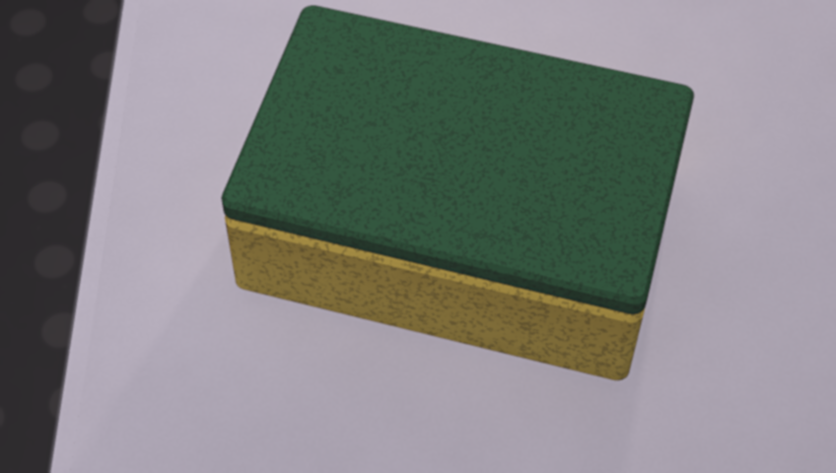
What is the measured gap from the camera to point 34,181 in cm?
95.8

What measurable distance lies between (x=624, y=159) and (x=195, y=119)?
107 millimetres

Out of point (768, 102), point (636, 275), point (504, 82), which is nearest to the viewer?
point (636, 275)

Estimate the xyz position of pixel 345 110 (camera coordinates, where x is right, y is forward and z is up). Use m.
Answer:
(-0.015, 0.324, 0.026)

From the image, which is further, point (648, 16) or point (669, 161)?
point (648, 16)

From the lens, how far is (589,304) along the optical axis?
30.6 cm

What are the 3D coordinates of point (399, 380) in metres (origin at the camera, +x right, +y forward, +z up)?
(-0.004, 0.327, -0.031)

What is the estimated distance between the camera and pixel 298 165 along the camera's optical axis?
1.038 feet

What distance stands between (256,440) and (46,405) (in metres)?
0.582

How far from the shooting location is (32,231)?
0.938 metres

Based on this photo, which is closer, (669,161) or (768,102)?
(669,161)

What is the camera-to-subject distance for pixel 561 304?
30.7 cm

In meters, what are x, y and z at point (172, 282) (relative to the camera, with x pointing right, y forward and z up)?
(-0.054, 0.341, -0.010)

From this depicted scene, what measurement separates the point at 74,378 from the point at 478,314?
0.087 m

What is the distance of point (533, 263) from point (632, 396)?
1.67 inches

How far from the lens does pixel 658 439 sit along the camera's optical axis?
1.049ft

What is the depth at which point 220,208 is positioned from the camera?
0.352 metres

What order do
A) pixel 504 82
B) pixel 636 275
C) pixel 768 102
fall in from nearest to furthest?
pixel 636 275 < pixel 504 82 < pixel 768 102

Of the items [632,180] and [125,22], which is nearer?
[632,180]

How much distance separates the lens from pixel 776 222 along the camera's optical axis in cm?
35.1

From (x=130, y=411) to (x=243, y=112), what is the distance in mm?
82

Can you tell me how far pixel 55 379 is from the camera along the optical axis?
0.881m

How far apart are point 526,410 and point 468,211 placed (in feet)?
0.149
